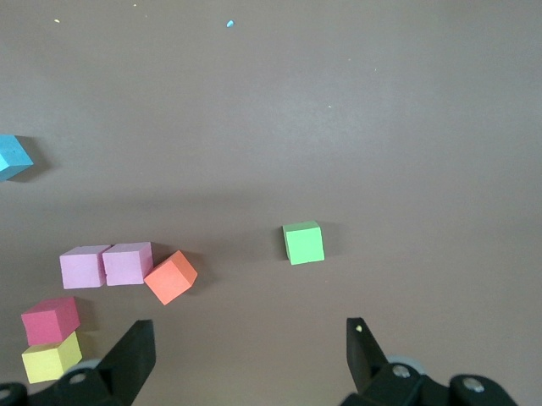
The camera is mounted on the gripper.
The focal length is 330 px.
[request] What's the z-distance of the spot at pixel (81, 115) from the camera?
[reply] 57 centimeters from the camera.
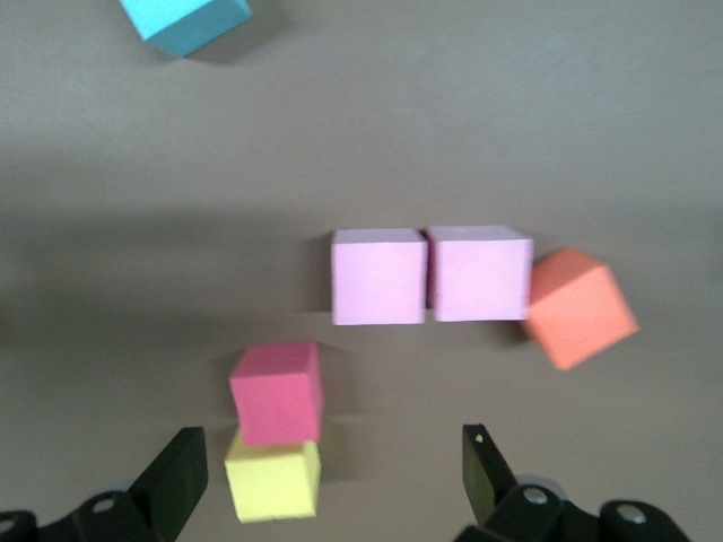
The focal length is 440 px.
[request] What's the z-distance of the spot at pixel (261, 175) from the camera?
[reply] 34 centimeters from the camera.
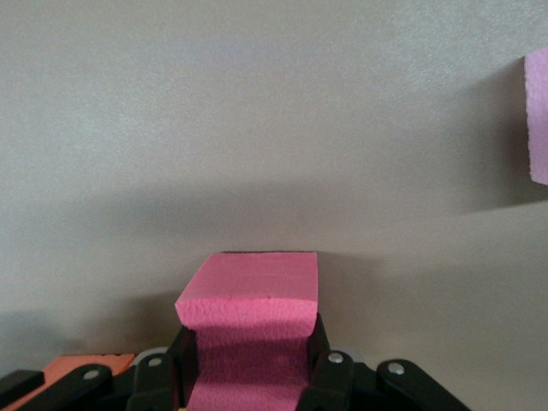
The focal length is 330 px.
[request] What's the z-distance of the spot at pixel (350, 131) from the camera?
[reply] 17 centimeters from the camera.
